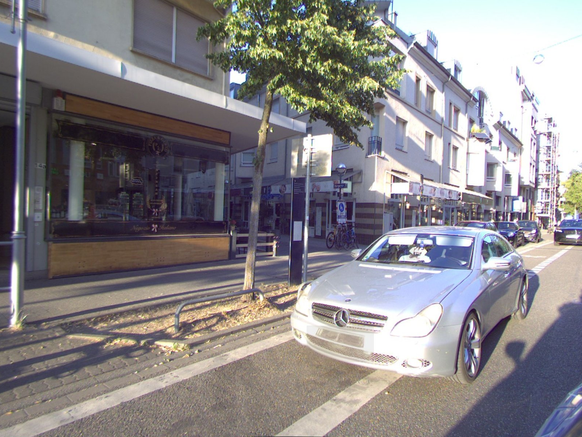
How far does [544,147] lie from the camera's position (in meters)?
54.5

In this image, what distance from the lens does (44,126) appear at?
867cm

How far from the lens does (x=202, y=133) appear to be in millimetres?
9785

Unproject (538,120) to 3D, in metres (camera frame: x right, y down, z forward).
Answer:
(32.95, -12.52, 47.96)

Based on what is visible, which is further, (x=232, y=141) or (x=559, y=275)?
(x=232, y=141)

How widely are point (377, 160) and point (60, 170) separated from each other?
14.5 metres

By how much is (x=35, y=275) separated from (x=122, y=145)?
123 inches

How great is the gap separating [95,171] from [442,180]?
798 inches

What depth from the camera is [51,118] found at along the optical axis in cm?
708

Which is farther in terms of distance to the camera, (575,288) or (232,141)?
(232,141)

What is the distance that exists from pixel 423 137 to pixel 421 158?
1.27 metres

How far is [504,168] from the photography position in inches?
1306

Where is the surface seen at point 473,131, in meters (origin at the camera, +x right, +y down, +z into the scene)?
(14.29, -6.56, 28.34)

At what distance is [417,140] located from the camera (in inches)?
810

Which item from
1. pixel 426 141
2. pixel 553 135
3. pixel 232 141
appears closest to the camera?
pixel 232 141

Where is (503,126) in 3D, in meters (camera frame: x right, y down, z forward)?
(21.09, -8.76, 35.85)

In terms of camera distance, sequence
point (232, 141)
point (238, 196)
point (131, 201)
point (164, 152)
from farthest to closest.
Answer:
1. point (238, 196)
2. point (131, 201)
3. point (232, 141)
4. point (164, 152)

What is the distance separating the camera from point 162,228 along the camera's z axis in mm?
9065

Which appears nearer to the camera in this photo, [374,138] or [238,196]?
[374,138]

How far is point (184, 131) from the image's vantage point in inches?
370

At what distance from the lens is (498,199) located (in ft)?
116

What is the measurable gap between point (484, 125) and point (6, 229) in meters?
34.8

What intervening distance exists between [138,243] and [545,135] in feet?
208
